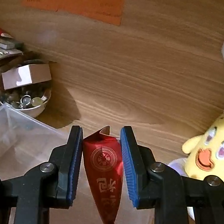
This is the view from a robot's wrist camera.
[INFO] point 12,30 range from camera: 33.8 centimeters
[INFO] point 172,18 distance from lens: 24.6 centimeters
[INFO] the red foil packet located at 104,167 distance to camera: 11.7 centimeters
